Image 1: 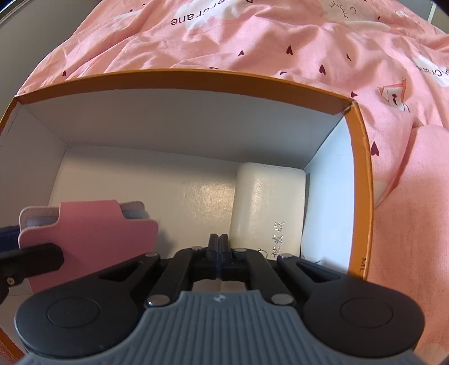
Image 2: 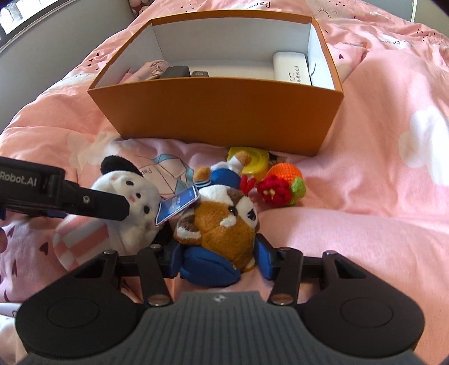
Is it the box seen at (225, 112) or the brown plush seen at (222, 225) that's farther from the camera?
box
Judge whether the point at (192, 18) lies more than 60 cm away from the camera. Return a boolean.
False
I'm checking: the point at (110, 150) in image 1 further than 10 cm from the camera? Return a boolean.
True
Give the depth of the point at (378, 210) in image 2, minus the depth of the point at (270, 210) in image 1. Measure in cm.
3.2
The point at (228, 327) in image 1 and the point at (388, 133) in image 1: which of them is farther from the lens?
point at (388, 133) in image 1
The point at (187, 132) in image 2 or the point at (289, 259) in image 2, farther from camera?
point at (187, 132) in image 2
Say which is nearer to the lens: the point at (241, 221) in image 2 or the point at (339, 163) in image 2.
point at (241, 221) in image 2
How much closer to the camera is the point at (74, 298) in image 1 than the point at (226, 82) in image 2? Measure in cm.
13.1
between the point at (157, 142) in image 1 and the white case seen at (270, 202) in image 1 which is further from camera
point at (157, 142) in image 1
